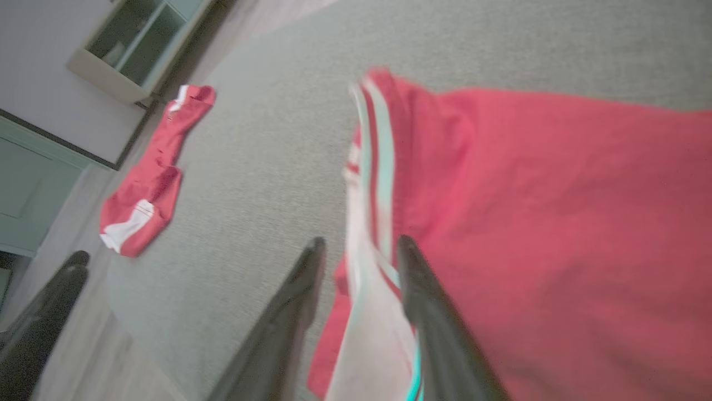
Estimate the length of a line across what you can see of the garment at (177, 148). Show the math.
True size: about 27.8 cm
Opposite edges: (113, 249), (214, 91)
Size in the image = sqrt((214 - 113)^2 + (249 - 91)^2) = 188 px
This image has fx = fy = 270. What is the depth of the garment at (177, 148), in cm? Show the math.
Depth = focal length * true size / size in the image = 270 * 27.8 / 188 = 39.9 cm
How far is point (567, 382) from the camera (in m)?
0.099
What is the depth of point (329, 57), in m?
0.289
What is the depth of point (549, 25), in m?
0.159
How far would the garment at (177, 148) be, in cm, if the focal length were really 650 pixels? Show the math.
Depth = focal length * true size / size in the image = 650 * 27.8 / 188 = 96.1 cm
